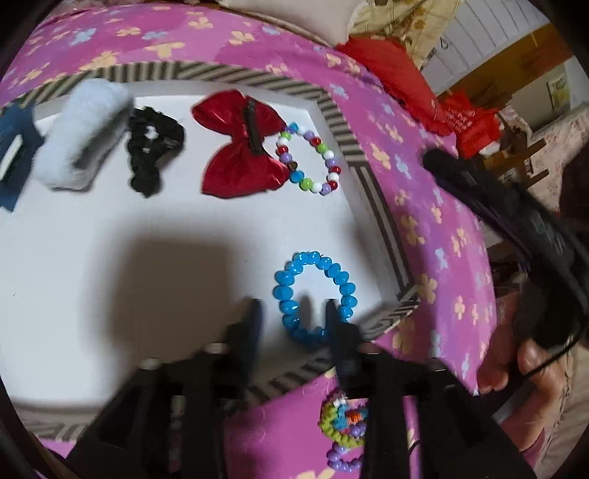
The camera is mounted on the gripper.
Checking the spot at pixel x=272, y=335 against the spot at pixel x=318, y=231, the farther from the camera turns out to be the spot at pixel x=318, y=231.
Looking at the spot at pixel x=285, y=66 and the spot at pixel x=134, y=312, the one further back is the spot at pixel x=285, y=66.
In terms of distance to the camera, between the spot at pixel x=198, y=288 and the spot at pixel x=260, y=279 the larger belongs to the spot at pixel x=260, y=279.
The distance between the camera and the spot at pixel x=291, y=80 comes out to 172 mm.
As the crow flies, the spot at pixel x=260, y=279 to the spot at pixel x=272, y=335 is 36 mm.
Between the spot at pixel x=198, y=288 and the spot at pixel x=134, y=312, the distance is 40 mm.
